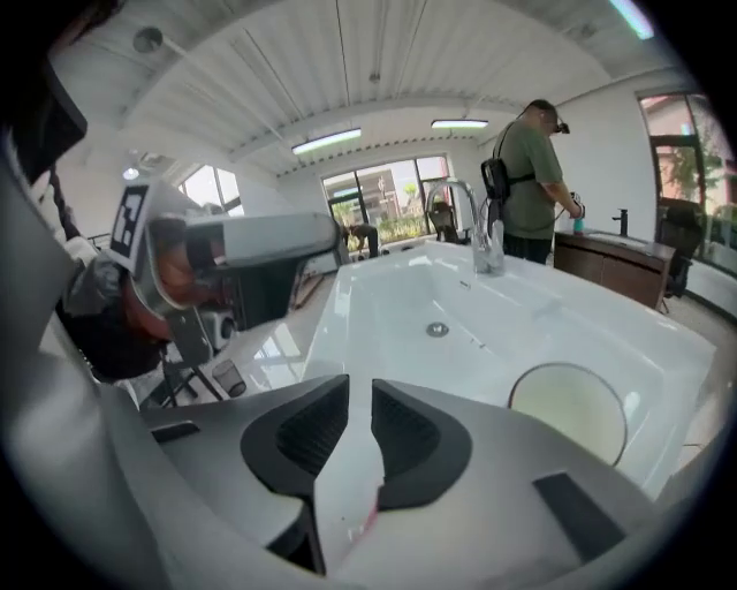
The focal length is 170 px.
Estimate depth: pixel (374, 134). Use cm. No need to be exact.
276cm.
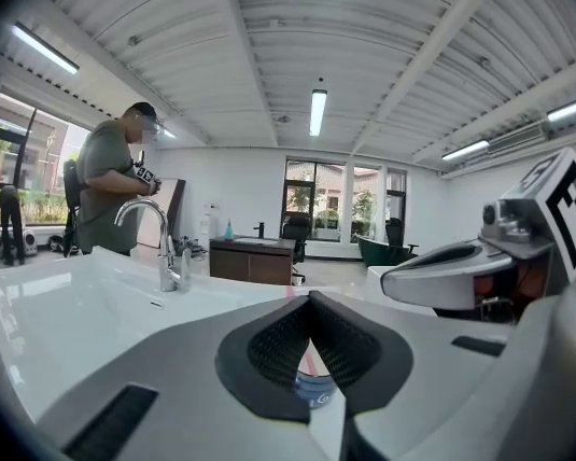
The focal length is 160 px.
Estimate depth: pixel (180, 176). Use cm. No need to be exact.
376cm.
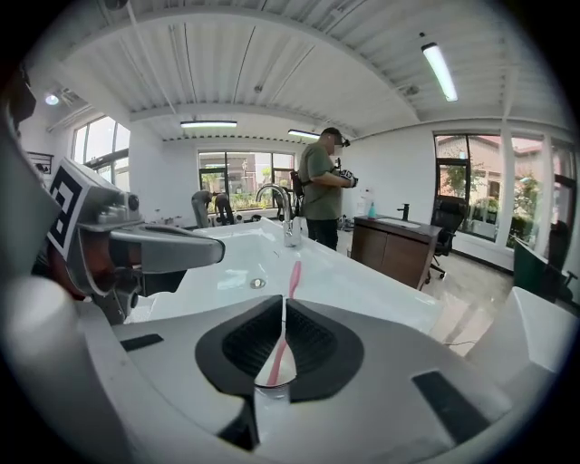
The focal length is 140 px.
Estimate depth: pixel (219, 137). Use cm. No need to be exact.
339cm.
